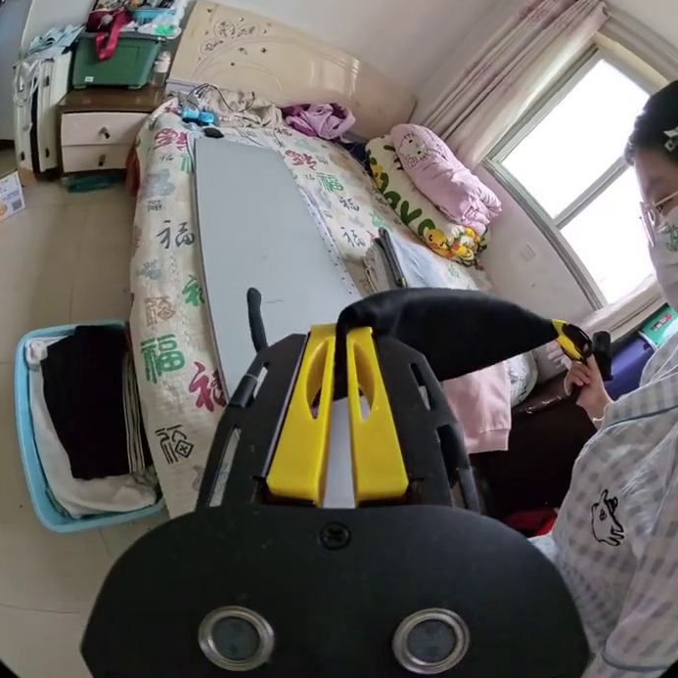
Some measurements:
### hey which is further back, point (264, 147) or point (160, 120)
point (264, 147)

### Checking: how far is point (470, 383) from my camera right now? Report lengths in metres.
about 0.851 meters

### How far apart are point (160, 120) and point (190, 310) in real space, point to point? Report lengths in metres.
about 1.159 meters

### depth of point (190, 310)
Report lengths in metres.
about 0.638 meters

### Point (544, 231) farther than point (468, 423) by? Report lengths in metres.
about 0.783 meters

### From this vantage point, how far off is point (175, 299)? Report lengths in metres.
about 0.634 meters

